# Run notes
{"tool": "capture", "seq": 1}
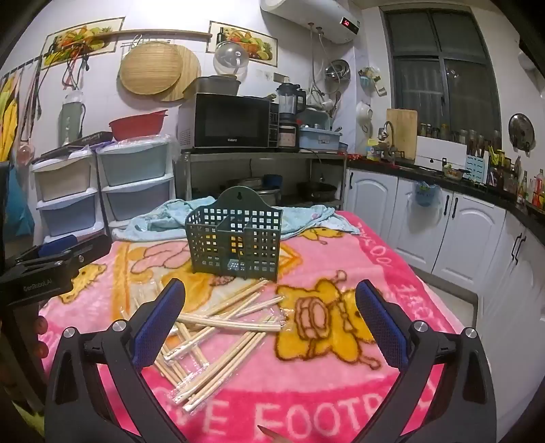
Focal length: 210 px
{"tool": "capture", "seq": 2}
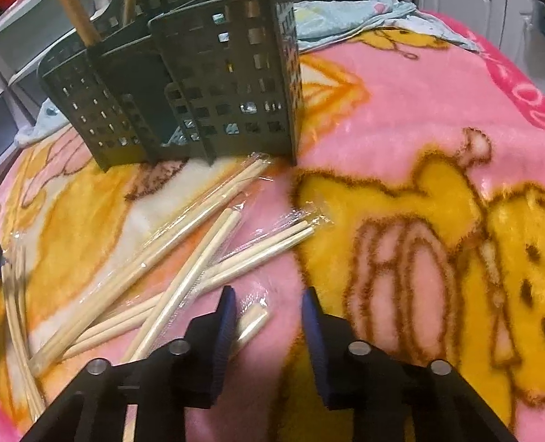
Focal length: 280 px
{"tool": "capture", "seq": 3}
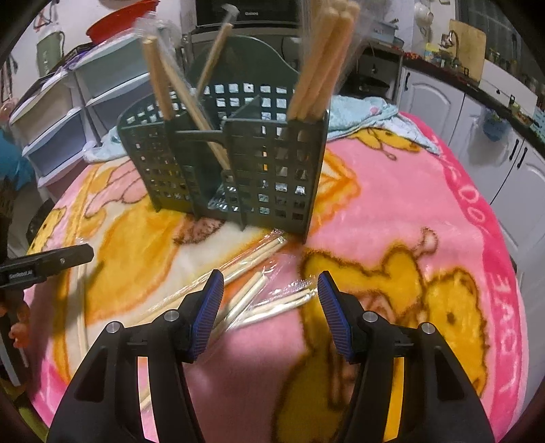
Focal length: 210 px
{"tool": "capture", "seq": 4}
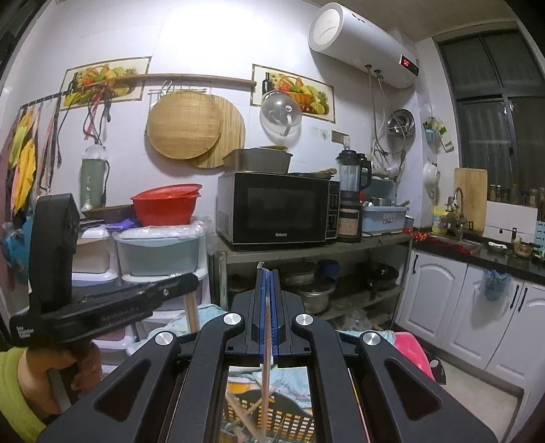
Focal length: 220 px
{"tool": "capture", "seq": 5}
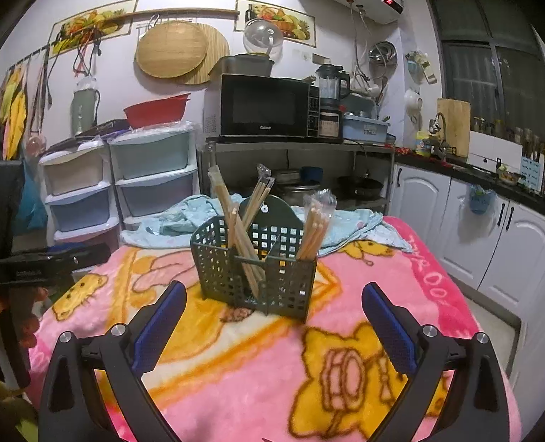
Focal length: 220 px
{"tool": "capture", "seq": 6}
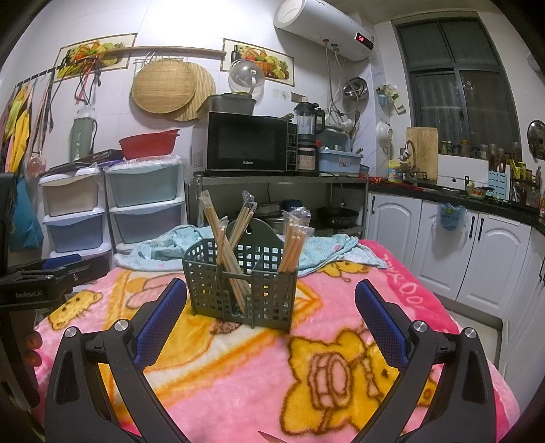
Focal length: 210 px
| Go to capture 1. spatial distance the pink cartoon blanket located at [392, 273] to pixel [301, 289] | 21 centimetres |
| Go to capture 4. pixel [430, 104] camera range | 133 centimetres |
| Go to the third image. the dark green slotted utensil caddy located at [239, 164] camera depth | 14 centimetres |
